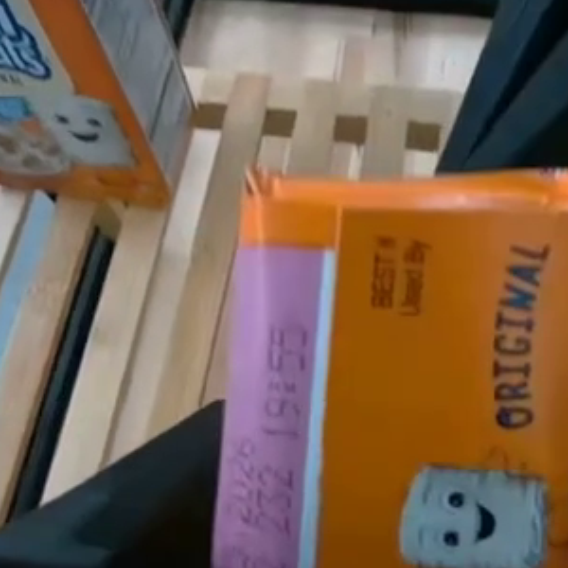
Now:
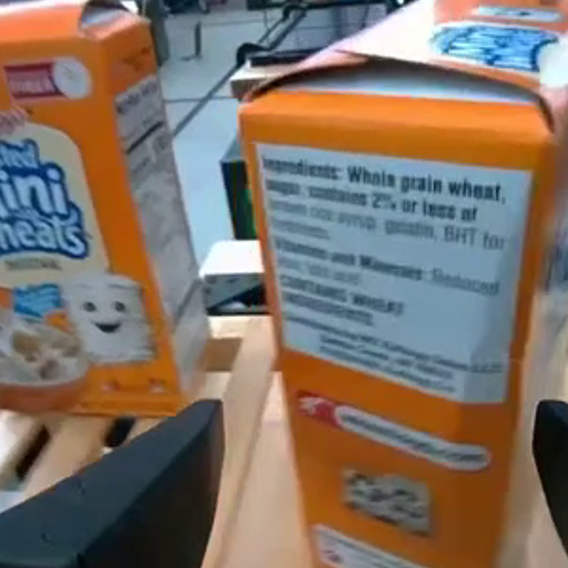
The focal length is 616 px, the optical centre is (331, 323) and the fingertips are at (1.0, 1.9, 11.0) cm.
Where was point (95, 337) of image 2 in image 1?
[73, 144]
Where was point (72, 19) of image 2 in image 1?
out of view
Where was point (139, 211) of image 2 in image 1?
[100, 41]
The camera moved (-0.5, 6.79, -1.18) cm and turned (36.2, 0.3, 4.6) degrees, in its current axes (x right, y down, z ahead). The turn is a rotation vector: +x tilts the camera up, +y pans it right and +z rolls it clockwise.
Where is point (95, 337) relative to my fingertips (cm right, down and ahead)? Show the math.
Same point in image 1: (73, 144)
Lens distortion: small
Corrected for the turn = (73, 144) rotated by (-36.2, -0.3, -4.6) degrees = (63, 570)
Disparity in y = 570 - 337 = 233 px
Pixels from centre = 570 - 323 = 247 px
Depth = (focal length · move down - pixels from centre · move ahead) / disparity = (616 · 6.79 - 247 · (-1.18)) / 233 = (4182.64 - (-291.46)) / 233 = 4474.1 / 233 = 19.2 cm
Right of the camera = (x - centre x) · depth / focal length = (95 - 331) · 19.2 / 616 = -7.4 cm
Down from the camera = (y - centre y) · depth / focal length = (337 - 323) · 19.2 / 616 = 0.4 cm
Offset = (right, down, depth) - fingertips = (-7.4, 0.4, 19.2) - (1.0, 1.9, 11.0) = (-8.4, -1.5, 8.2) cm
Would closing now pinch that exact spot? no
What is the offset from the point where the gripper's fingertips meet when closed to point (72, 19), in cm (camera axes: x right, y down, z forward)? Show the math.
Same point in image 1: out of view, so can't triangulate
Depth ≈ 15.0 cm
Right of the camera = (x - centre x) · depth / focal length = (72 - 331) · 15.0 / 616 = -6.3 cm
Down from the camera = (y - centre y) · depth / focal length = (19 - 323) · 15.0 / 616 = -7.4 cm
Offset = (right, down, depth) - fingertips = (-6.3, -7.4, 15.0) - (1.0, 1.9, 11.0) = (-7.3, -9.3, 4.0) cm
Would closing now pinch that exact spot? no
